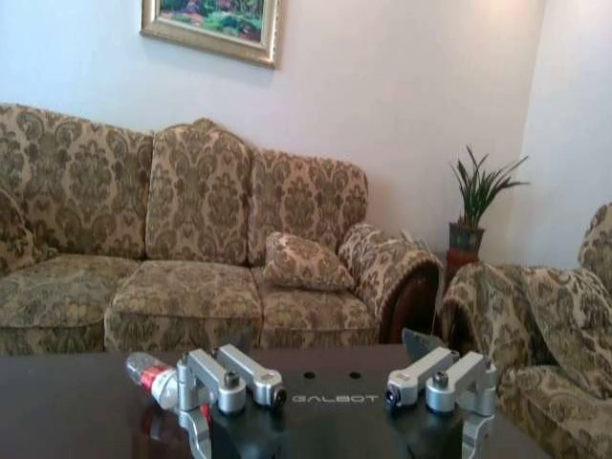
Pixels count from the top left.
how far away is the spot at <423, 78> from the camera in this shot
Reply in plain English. I'd say 233cm.
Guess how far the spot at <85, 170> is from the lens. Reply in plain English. Maybe 154cm.
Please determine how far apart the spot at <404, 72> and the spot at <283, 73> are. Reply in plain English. It comes to 91cm.
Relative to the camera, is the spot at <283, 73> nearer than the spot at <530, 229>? Yes
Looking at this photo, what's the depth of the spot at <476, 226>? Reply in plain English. Roughly 230cm.
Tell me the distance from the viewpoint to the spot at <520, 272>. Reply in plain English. About 122cm.
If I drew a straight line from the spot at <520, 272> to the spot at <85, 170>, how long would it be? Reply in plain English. Estimated: 201cm.
